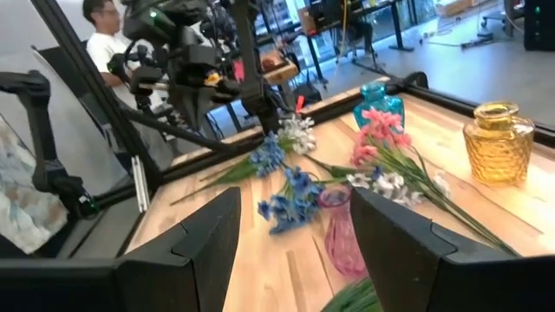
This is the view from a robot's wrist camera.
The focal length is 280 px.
Query: Cutting a taut straight cable from the camera to each object, which object, the pink vase seen at [342, 230] or the blue blooms seen at [286, 195], gets the longer cable?
Result: The blue blooms.
Query: Would the pink vase seen at [342, 230] need a longer hook than the blue blooms seen at [286, 195] to pull it in to the camera?
Result: No.
